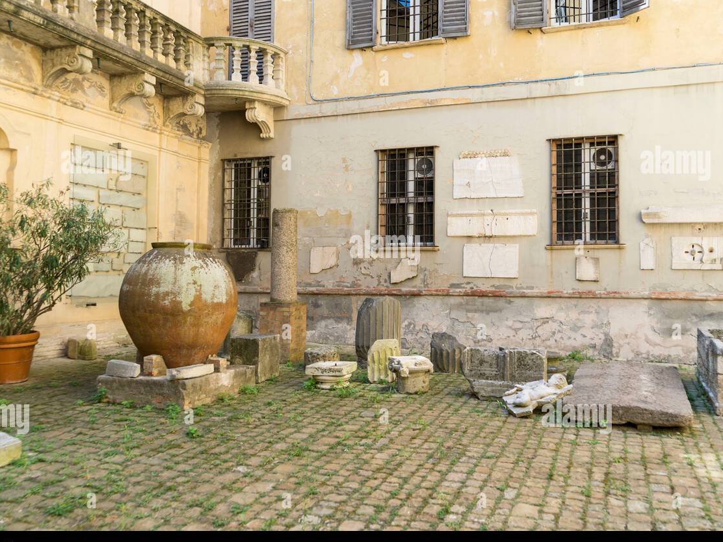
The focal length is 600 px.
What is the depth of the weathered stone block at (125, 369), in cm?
644.7
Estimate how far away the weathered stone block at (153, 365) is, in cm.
643.0
